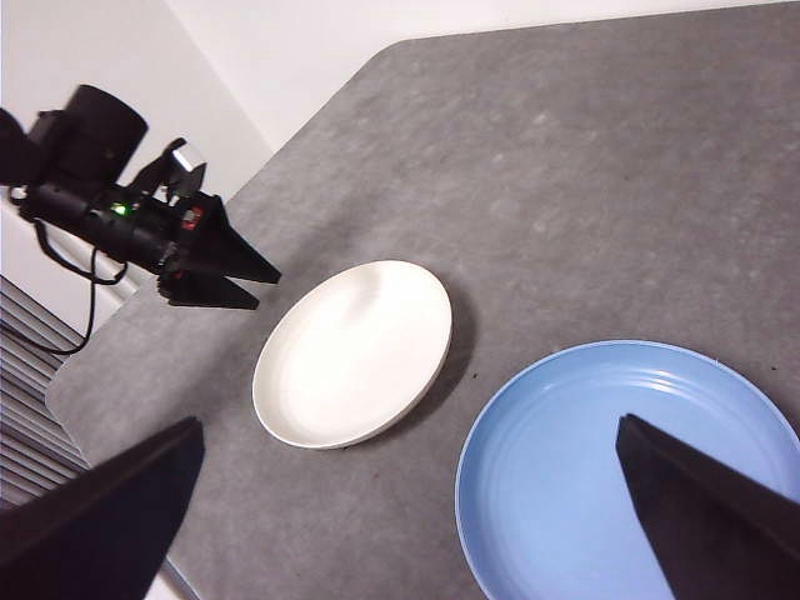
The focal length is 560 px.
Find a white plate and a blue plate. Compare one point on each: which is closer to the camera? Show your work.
White plate: pixel (353, 353), depth: about 52.3 cm
Blue plate: pixel (563, 475), depth: about 36.6 cm
Depths: 36.6 < 52.3
Closer: blue plate
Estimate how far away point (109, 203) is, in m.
0.429
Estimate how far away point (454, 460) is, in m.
0.413
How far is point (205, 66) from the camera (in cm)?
137.3
